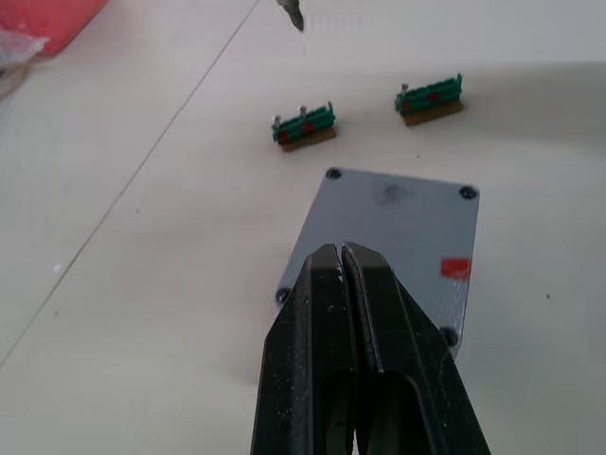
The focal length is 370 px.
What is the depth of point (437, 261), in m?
0.145
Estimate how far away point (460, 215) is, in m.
0.155
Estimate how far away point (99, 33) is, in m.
0.472
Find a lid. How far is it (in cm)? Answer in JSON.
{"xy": [398, 219], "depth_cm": 15.9}
